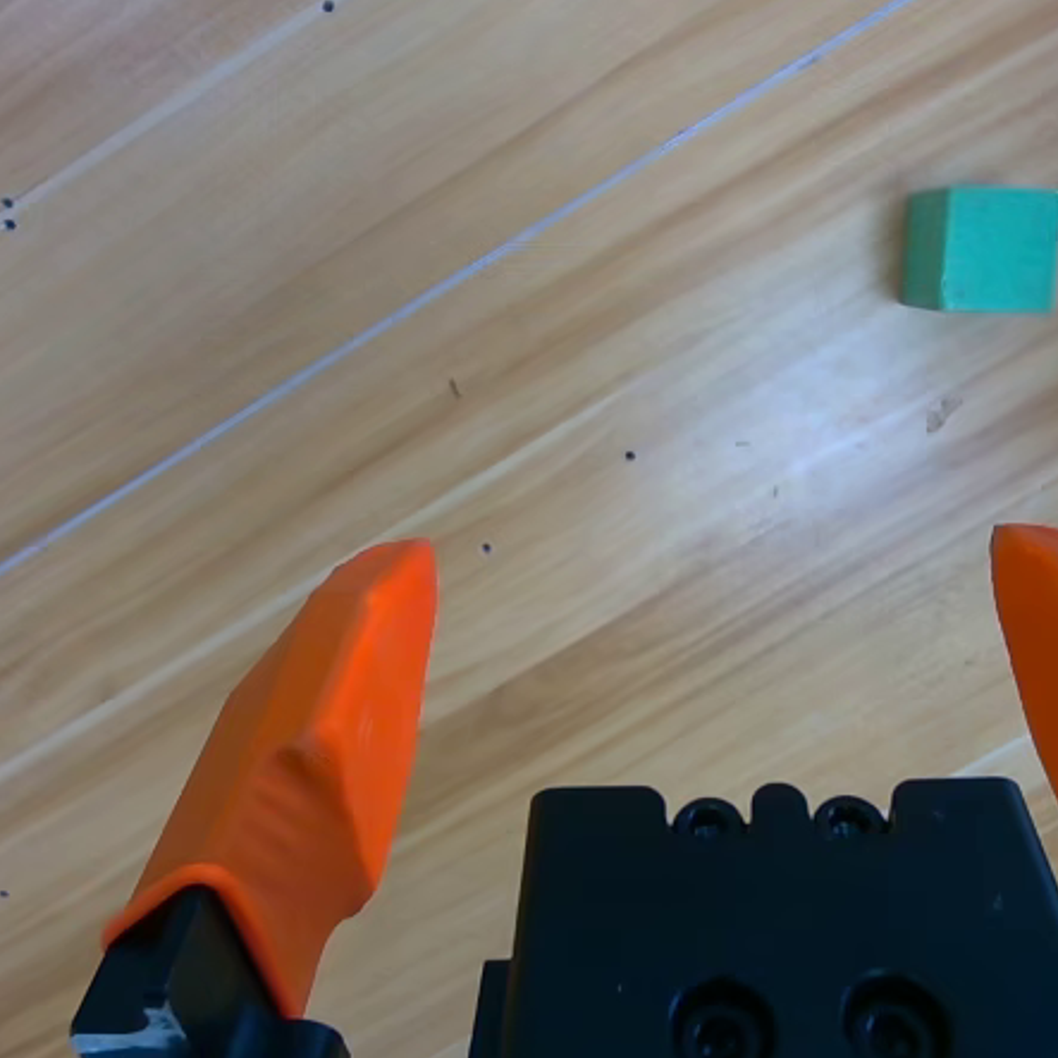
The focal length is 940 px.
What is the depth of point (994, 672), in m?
0.395
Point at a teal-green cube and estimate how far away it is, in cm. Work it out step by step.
Position in the image: (980, 244)
Opposite edges: (980, 312), (986, 188)
Span in the image = sqrt((986 - 980)^2 + (312 - 188)^2) = 124 px
Physical span: about 4.0 cm
Depth = focal length * physical span / span in the image = 940 * 4.0 / 124 = 30.3 cm
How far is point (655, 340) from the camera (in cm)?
35.1
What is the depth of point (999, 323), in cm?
35.6
